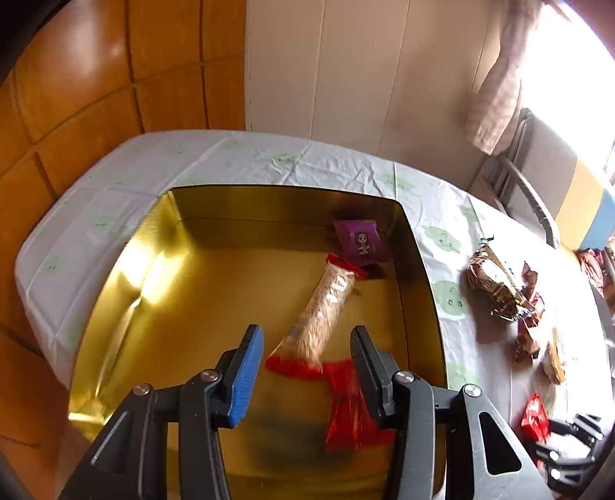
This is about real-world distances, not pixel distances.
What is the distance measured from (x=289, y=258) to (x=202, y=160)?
0.910 ft

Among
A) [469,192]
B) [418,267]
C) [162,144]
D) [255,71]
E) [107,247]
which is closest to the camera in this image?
[418,267]

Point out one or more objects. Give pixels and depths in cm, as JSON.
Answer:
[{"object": "purple packet", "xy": [361, 240], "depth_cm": 23.0}, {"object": "gold-lined box", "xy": [173, 308], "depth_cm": 20.2}, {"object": "red packet", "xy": [348, 404], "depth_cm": 14.5}]

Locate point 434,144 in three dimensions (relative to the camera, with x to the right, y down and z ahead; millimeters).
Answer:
(690, -665, 1006)

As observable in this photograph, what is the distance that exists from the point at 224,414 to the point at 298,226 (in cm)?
23.3

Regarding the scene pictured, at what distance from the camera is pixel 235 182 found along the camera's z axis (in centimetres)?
32.1

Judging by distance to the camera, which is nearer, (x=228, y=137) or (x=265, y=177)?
(x=265, y=177)

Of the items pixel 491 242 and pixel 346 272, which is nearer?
pixel 346 272

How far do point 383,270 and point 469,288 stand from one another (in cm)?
11.8

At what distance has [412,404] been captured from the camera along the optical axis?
0.060 metres

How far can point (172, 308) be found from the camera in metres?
0.201

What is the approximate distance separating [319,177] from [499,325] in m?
0.325

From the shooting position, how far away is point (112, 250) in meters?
0.234

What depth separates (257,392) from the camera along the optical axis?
0.539ft

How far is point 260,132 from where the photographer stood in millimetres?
1264

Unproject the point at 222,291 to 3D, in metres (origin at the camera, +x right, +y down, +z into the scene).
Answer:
(-0.080, 0.022, 0.217)

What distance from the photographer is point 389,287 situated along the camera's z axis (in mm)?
230

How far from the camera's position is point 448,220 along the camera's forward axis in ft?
1.017
